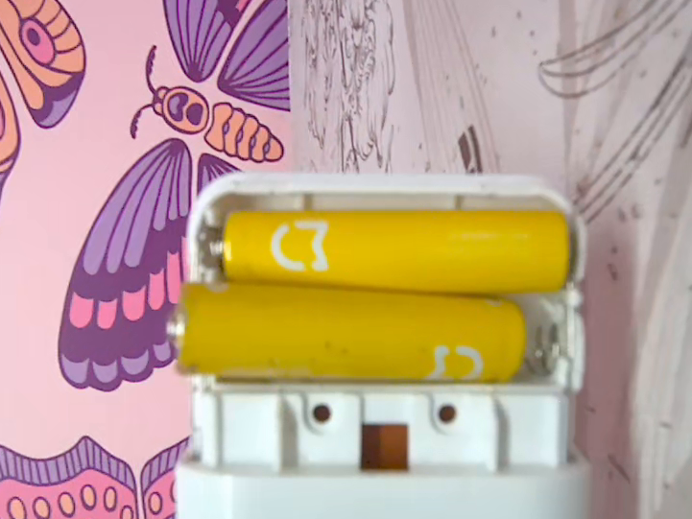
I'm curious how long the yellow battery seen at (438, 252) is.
4.3 cm
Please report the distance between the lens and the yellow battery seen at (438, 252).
8.0 cm
